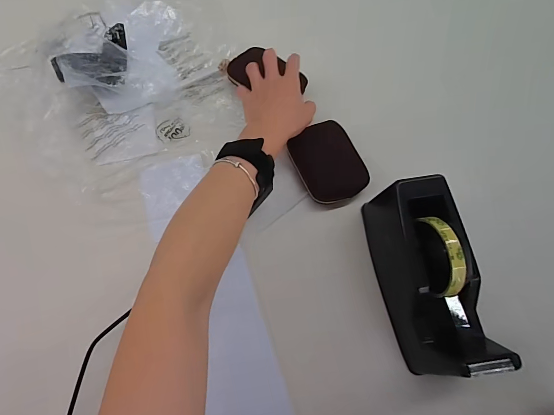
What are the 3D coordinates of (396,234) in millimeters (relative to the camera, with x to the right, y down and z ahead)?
(128, 29, 357)

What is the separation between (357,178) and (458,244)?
0.15m

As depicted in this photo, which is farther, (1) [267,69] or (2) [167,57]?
(2) [167,57]

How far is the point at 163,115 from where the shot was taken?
465 millimetres

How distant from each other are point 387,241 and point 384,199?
1.90 inches

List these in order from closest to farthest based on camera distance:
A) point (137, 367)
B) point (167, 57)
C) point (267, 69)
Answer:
point (137, 367) < point (267, 69) < point (167, 57)

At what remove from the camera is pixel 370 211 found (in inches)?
16.43

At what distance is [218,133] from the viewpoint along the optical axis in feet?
1.49

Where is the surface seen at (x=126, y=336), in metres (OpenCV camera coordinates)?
(-0.105, 0.091, 0.212)

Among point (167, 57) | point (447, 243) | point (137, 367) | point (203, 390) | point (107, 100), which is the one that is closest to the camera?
point (137, 367)

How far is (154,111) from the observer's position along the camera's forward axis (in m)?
0.46

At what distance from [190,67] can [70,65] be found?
0.17 meters

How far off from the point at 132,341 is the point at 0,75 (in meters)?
0.52

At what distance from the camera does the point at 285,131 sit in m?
0.37

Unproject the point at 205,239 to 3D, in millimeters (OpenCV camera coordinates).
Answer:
(-58, 26, 253)

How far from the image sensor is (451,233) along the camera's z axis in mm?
318

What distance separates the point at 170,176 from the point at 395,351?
358 mm

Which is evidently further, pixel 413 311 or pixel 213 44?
pixel 213 44

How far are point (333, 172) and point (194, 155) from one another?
194mm

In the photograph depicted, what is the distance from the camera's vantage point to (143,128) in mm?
445

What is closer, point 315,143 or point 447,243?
point 447,243

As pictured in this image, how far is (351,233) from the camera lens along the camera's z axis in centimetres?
42.2

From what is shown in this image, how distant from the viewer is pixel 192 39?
0.52 metres
